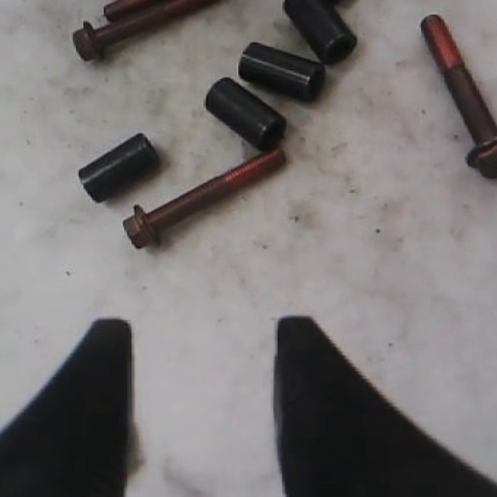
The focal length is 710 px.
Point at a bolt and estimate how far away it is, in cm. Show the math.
Position in the image: (203, 192)
Edge pixels: (128, 233), (280, 169)
Size in the image = sqrt((280 - 128)^2 + (233 - 169)^2) = 165 px
True size ≈ 7.1 cm
Depth = focal length * true size / size in the image = 710 * 7.1 / 165 = 30.6 cm
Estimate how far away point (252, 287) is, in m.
0.294
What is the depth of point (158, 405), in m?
0.289
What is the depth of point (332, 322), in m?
0.279
